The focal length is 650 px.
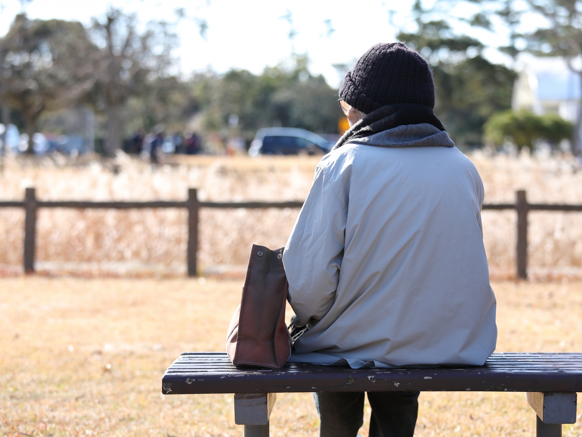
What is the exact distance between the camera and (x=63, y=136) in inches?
2555

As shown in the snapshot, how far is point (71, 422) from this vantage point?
2981 mm

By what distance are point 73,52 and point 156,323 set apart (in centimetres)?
2245

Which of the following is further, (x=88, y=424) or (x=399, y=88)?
(x=88, y=424)

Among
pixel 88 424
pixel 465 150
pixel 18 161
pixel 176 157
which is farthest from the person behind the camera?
pixel 465 150

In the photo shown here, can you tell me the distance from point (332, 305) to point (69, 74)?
85.3 feet

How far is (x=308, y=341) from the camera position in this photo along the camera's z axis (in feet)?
6.97

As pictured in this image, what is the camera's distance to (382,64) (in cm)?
201

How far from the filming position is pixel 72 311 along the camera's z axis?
5.40 m

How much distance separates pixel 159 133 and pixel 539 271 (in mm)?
14588

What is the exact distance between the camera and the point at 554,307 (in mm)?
5579

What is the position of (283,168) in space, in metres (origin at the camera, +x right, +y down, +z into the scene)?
(-0.11, -0.75, 9.76)

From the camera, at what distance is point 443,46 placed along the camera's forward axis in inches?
1207

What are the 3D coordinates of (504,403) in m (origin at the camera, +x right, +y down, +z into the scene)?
(1.09, 0.94, 3.29)

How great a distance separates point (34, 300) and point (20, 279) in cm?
110

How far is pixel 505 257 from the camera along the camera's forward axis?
24.2ft

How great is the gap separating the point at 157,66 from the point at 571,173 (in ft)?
56.2

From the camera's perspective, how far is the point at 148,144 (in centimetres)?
2149

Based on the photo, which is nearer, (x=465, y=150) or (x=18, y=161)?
(x=18, y=161)

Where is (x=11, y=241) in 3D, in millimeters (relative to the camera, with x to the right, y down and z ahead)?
(-3294, 275, 7687)

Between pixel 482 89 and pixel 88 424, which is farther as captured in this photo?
pixel 482 89

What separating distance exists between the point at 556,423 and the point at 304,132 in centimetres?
2914

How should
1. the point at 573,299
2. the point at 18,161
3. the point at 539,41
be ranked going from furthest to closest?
the point at 539,41
the point at 18,161
the point at 573,299
